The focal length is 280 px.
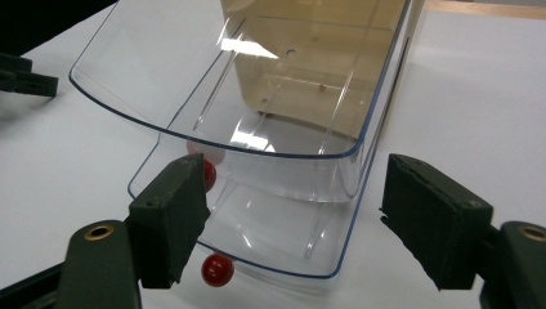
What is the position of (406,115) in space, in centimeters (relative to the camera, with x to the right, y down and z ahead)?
(12.2, -3.6, 25.5)

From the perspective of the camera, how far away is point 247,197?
21.7cm

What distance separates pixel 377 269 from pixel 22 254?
25.5 centimetres

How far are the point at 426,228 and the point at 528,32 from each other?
0.380m

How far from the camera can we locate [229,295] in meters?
0.173

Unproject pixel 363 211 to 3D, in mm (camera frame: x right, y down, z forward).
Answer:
(65, 41, 199)

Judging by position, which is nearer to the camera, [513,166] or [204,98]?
[513,166]

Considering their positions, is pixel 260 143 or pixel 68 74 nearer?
pixel 260 143

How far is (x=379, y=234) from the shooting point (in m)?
0.187

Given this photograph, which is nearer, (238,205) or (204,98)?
(238,205)

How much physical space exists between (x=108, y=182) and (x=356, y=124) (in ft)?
0.732

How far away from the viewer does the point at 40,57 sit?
42.2cm

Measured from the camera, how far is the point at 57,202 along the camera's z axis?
0.236 meters

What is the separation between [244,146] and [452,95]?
203 mm

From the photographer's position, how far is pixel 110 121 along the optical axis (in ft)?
0.979

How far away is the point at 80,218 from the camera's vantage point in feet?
0.733

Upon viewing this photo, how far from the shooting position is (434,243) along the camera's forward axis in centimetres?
7.4
